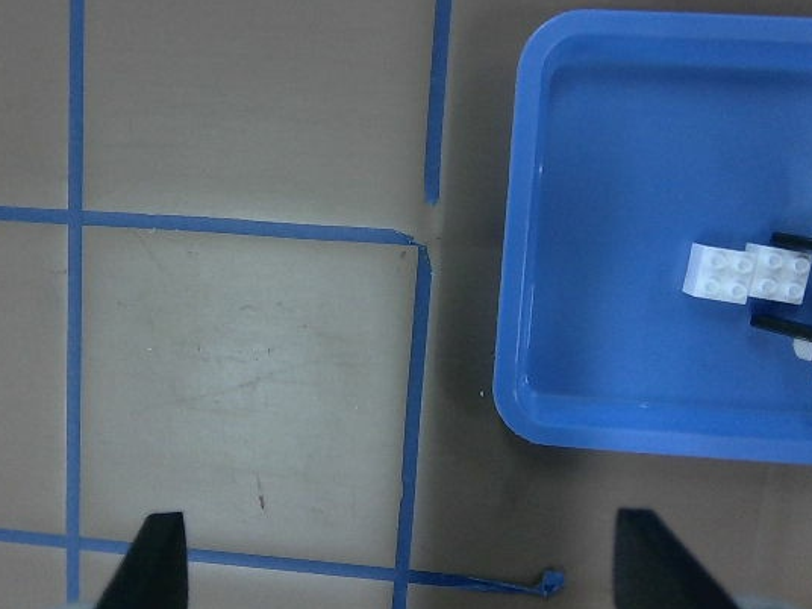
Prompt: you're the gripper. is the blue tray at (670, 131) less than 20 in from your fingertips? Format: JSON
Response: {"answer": true}

